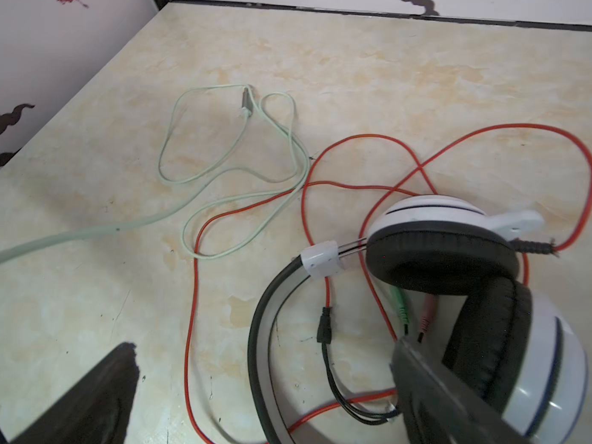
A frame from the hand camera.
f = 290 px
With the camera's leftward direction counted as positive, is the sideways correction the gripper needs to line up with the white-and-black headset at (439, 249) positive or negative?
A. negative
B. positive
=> A.
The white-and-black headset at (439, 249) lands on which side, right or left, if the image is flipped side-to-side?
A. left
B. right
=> A.
